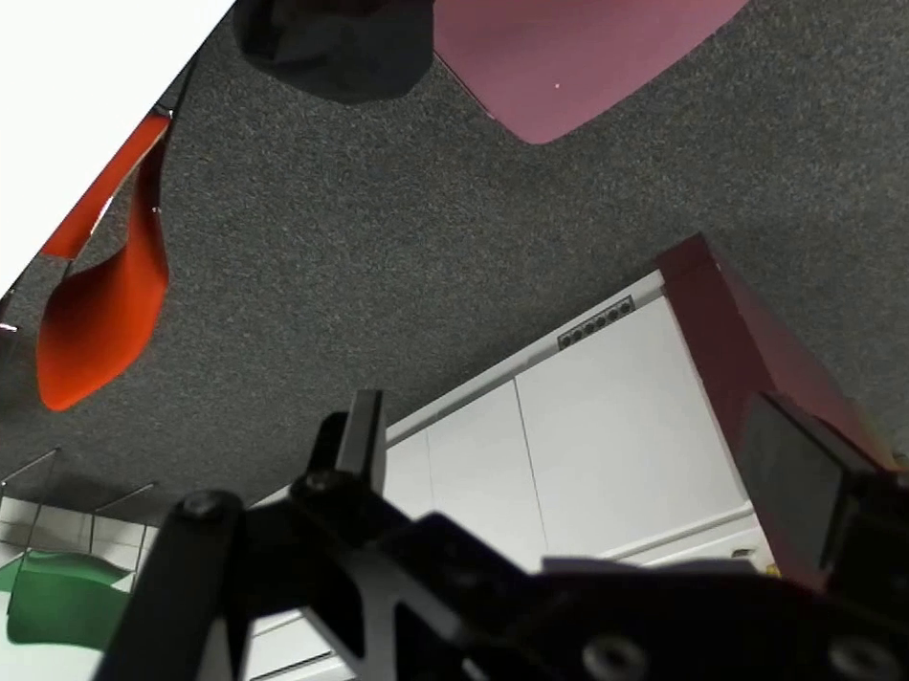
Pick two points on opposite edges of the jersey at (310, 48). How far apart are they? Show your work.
Actual span ~ 19.7 cm
Edge pixels: (239, 48), (432, 48)
Span in pixels = 432 - 239 = 193 px
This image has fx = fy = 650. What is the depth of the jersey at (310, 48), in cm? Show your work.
Depth = focal length * actual span / span in pixels = 650 * 19.7 / 193 = 66.3 cm
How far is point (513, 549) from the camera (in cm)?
209.6
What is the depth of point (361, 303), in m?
2.186
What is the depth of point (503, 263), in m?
2.097
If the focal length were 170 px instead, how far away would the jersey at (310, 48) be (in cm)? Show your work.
Depth = focal length * actual span / span in pixels = 170 * 19.7 / 193 = 17.4 cm
